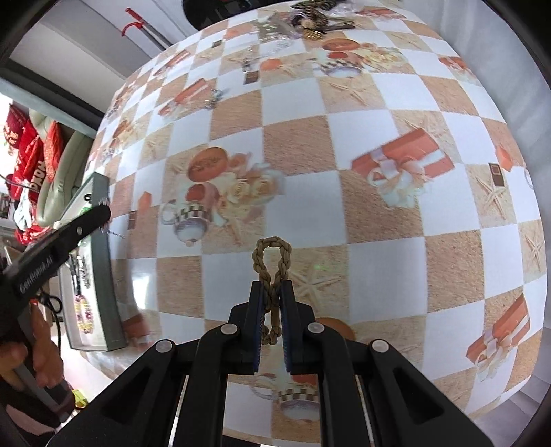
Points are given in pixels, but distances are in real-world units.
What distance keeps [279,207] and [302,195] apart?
2.2 centimetres

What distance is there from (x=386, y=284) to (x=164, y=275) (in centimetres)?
21.5

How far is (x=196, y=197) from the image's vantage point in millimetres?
209

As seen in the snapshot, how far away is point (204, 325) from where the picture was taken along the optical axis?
0.604 ft

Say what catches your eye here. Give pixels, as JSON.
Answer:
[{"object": "braided tan rope bracelet", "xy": [272, 254]}]

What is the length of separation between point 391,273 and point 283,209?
10.3 centimetres

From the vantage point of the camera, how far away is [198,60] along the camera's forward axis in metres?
0.27

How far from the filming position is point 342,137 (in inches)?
6.70

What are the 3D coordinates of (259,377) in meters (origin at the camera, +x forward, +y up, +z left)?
(0.158, -0.127, 0.009)

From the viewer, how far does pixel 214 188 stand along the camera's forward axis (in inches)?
8.01

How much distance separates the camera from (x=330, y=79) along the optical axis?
18.4 centimetres

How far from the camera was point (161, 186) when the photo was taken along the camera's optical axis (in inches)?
9.11

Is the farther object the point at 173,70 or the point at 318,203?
the point at 173,70

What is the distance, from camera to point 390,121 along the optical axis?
6.20 inches

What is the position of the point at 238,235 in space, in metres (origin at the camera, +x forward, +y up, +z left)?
(0.186, 0.000, 0.028)

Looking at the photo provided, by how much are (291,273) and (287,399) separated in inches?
4.56

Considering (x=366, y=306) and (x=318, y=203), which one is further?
(x=318, y=203)

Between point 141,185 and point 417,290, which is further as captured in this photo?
point 141,185
